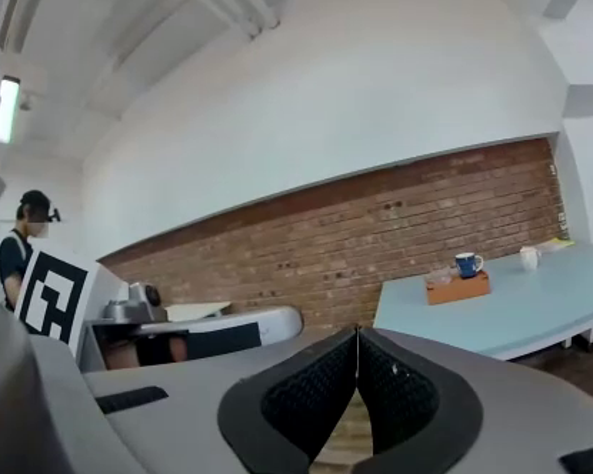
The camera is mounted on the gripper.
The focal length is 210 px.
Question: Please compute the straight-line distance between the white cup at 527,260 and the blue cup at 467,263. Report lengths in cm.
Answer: 33.1

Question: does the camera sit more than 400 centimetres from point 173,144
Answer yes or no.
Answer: no

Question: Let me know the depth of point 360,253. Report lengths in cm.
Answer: 123.3

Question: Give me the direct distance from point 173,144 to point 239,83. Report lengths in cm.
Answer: 77.2

